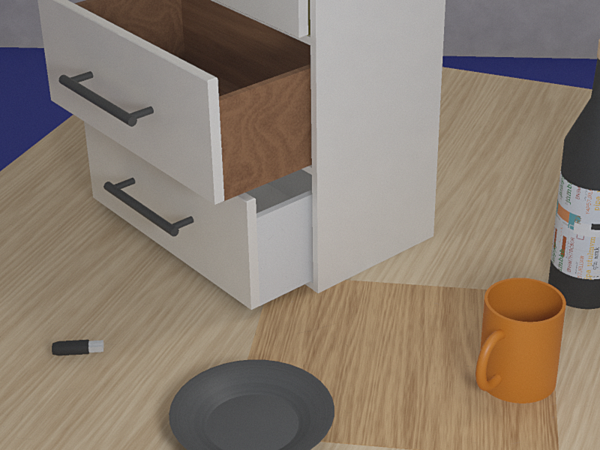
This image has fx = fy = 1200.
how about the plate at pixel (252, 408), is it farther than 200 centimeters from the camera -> No.
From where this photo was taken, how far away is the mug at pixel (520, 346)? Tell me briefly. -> 115 centimeters from the camera.
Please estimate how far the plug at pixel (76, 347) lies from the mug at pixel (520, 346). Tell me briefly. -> Estimated: 46 centimeters.
